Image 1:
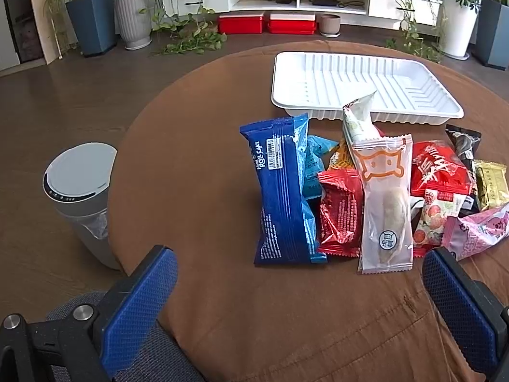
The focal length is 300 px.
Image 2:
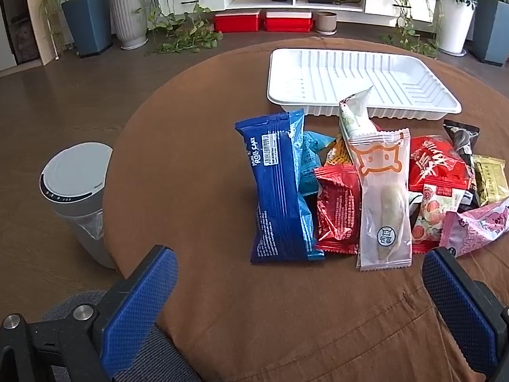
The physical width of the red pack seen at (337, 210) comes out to 3.7cm.
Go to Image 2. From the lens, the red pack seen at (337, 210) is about 24.6cm away.
